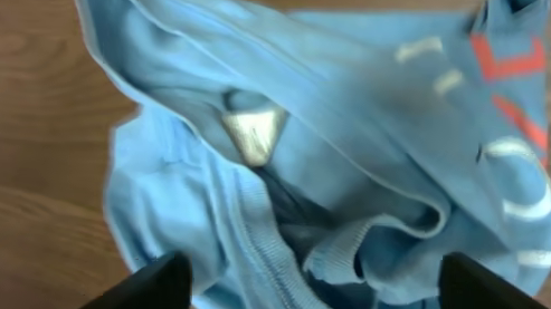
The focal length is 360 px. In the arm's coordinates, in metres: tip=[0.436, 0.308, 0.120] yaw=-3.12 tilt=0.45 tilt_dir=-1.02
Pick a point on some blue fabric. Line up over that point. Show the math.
Blue fabric: pixel (398, 180)
Where the gripper would land: (353, 206)
Offset right in the image: about 0.020 m
Offset up in the image: about 0.016 m
Image right, in the arm's axes = (cos(yaw), sin(yaw)) = (cos(-3.12), sin(-3.12)) = (-1.000, -0.022)
Image up, in the arm's axes = (-sin(yaw), cos(yaw)) = (0.022, -1.000)
Move = offset right * image right + offset up * image up = 0.020 * (-1.000, -0.022) + 0.016 * (0.022, -1.000) = (-0.020, -0.016) m
New position = tip + move = (0.436, 0.308) + (-0.020, -0.016) = (0.416, 0.292) m
Distance to move = sqrt((-0.020)^2 + (-0.016)^2) = 0.026 m
Lined up before the move (within 0.02 m)? 0.026 >= 0.02, so no
